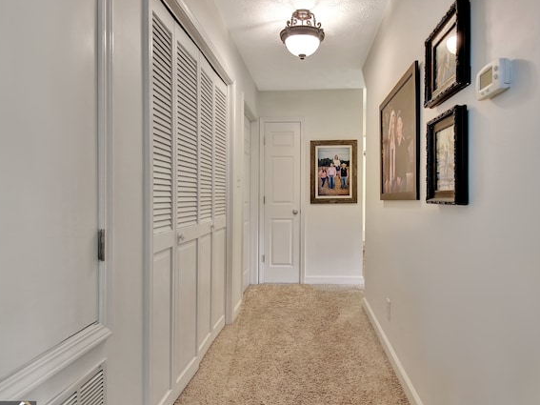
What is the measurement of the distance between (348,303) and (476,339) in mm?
2609

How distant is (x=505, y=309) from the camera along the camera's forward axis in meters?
0.97

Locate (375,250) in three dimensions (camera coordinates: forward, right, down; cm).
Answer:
(301, 95, 43)

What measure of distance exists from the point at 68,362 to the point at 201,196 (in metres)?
1.47

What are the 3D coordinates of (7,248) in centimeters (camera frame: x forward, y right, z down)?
(77, -59, 10)

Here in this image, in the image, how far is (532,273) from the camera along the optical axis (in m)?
0.85

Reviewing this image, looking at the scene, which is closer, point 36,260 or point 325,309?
point 36,260

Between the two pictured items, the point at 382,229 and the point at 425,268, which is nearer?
the point at 425,268

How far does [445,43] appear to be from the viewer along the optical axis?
1.40 meters

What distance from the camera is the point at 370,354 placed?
245 centimetres

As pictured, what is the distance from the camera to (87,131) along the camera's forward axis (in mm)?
1057

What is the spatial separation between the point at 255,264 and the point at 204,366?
7.46 ft

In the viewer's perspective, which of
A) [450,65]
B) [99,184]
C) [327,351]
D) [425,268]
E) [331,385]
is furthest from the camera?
[327,351]

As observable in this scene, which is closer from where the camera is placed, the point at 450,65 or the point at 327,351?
the point at 450,65

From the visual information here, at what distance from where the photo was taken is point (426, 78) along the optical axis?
64.0 inches

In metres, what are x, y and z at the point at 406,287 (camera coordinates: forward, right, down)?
(2.02, 0.82, 0.51)

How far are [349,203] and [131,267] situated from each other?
3480 millimetres

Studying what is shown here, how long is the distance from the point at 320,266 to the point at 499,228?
359 cm

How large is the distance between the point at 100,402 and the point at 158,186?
35.7 inches

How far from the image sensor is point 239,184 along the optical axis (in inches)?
133

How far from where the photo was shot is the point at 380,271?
2787mm

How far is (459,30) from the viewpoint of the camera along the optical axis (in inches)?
47.9

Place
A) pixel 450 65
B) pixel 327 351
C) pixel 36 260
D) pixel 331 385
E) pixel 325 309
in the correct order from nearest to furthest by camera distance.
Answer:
pixel 36 260
pixel 450 65
pixel 331 385
pixel 327 351
pixel 325 309
